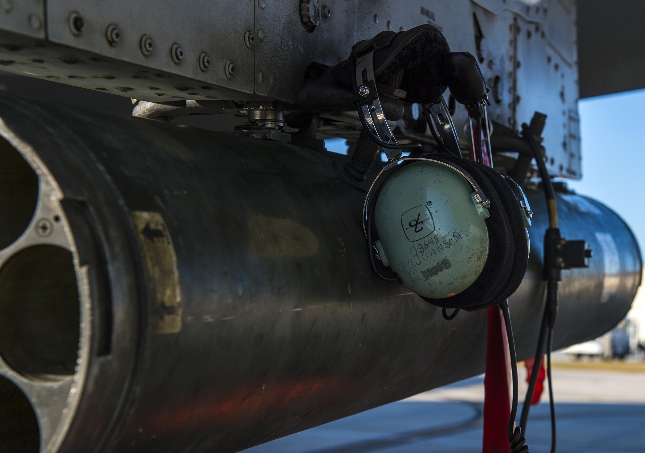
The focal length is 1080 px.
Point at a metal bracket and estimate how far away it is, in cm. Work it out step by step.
Location: (371, 101)
Endpoints: (356, 52), (389, 161)
Size in pixels = sqrt((389 - 356)^2 + (161 - 52)^2) = 114 px
Physical size: about 8.5 cm
Depth = focal length * physical size / size in pixels = 1080 * 8.5 / 114 = 80.5 cm
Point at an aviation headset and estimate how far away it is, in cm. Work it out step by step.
Location: (483, 179)
Endpoints: (388, 32), (496, 303)
Size in pixels = sqrt((496 - 388)^2 + (303 - 32)^2) = 292 px
Physical size: about 21.7 cm
Depth = focal length * physical size / size in pixels = 1080 * 21.7 / 292 = 80.3 cm
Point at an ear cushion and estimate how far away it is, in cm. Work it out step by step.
Location: (495, 248)
Endpoints: (483, 307), (486, 167)
Size in pixels = sqrt((486 - 483)^2 + (307 - 167)^2) = 140 px
Physical size: about 10.1 cm
Depth = focal length * physical size / size in pixels = 1080 * 10.1 / 140 = 77.9 cm
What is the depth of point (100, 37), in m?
0.69
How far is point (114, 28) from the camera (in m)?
0.69
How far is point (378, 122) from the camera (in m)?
0.80
